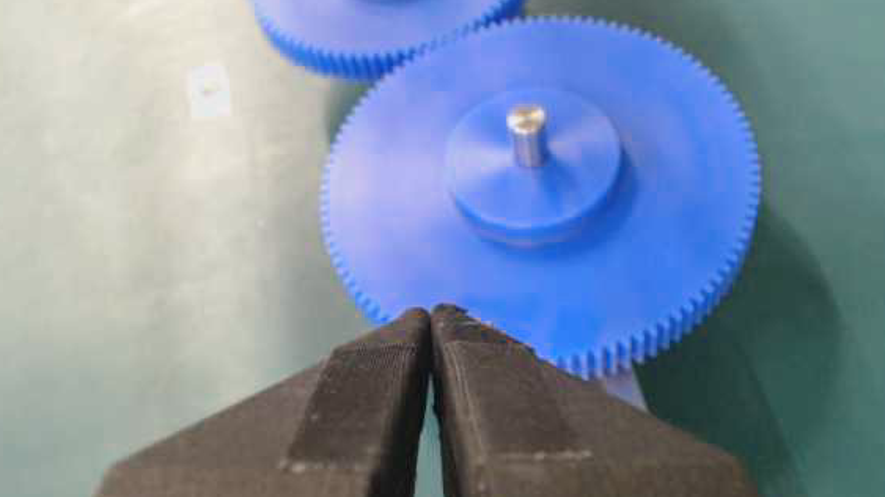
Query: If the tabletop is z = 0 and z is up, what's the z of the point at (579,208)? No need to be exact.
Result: 6 centimetres
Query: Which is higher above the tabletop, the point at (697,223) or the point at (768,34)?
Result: the point at (697,223)
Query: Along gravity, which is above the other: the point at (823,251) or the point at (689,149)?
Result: the point at (689,149)
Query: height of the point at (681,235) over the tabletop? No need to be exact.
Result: 5 centimetres
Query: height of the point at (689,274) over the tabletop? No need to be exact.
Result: 5 centimetres
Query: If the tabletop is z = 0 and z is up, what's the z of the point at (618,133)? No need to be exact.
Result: 5 centimetres
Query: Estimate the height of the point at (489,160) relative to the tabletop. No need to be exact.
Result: 6 centimetres
